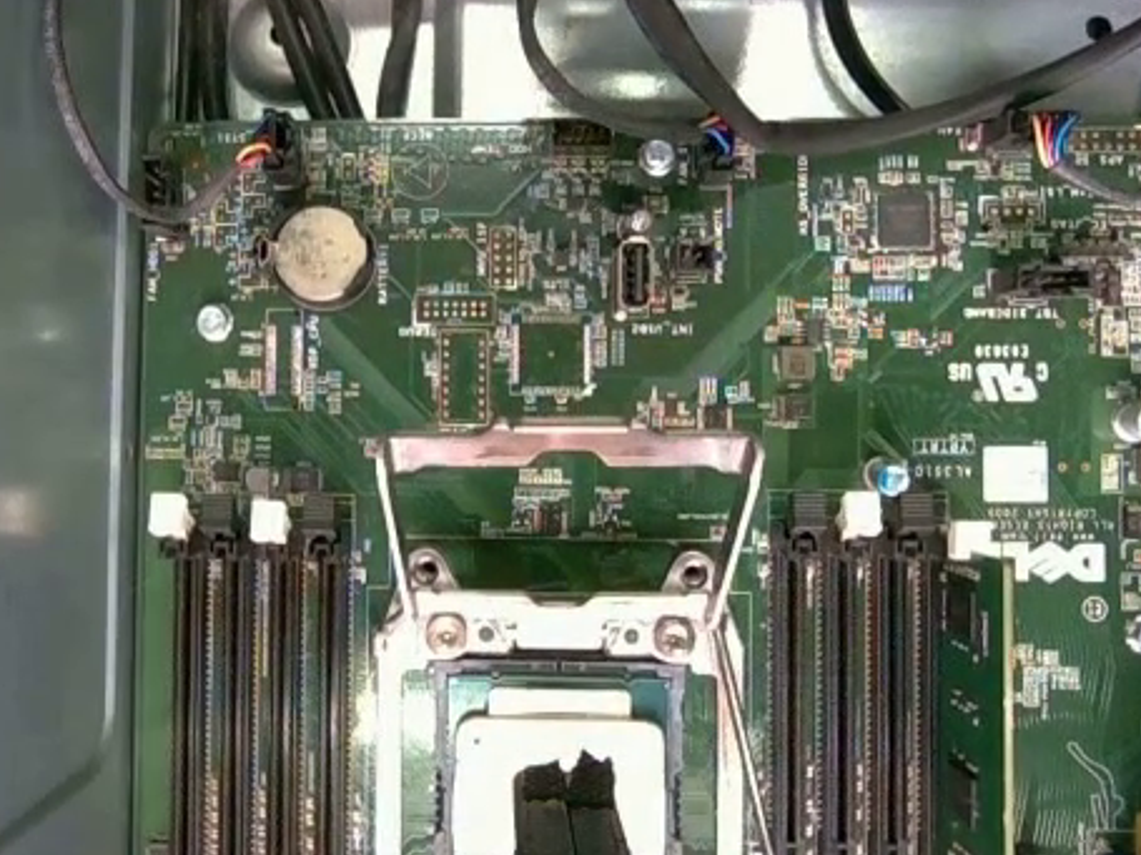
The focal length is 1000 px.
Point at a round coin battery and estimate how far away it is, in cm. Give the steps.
Position in the image: (317, 251)
Opposite edges: (285, 219), (362, 295)
Apparent size = √((362 − 285)² + (295 − 219)²) = 108 px
Actual size ≈ 2.3 cm
Distance = focal length × actual size / apparent size = 1000 × 2.3 / 108 = 21.3 cm
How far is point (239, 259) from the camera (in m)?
0.215
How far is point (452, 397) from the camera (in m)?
0.211
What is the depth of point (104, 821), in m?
0.200
